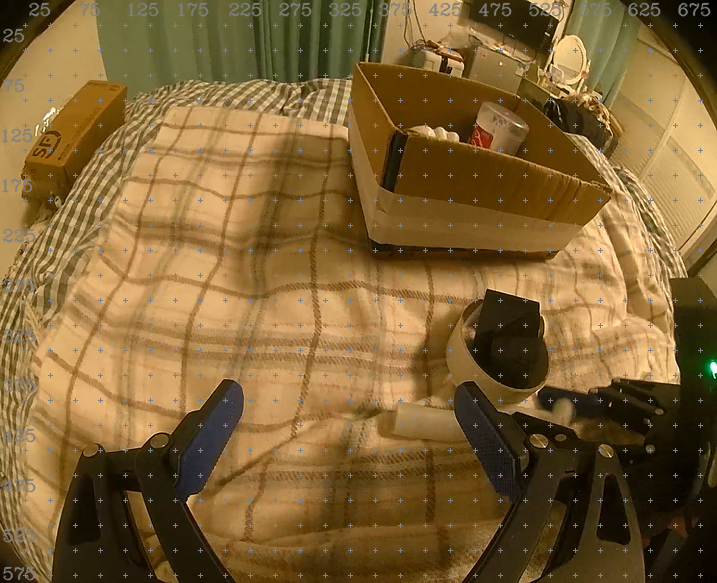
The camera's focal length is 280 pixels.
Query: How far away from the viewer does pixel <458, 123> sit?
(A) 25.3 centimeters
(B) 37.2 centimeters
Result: (A)
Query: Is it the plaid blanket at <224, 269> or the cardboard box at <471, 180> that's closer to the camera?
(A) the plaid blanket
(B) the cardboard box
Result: (B)
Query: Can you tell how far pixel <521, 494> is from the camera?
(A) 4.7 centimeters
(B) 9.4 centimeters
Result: (A)
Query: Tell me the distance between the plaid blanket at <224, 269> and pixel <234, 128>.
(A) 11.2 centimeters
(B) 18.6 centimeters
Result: (B)
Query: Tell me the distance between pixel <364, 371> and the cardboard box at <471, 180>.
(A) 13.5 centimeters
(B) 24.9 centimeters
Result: (A)
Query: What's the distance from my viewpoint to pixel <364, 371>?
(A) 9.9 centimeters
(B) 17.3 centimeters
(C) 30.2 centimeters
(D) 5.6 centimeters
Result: (B)
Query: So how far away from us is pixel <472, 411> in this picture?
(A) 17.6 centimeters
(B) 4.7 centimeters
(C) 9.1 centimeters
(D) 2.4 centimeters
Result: (C)
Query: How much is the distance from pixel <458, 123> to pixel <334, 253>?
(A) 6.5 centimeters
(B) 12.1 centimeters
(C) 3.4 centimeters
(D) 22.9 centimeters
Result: (D)
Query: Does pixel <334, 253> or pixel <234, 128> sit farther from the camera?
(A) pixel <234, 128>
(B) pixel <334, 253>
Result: (A)
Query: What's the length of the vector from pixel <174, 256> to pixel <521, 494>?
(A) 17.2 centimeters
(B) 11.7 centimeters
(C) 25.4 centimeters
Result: (C)
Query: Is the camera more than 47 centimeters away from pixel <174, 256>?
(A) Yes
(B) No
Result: (B)
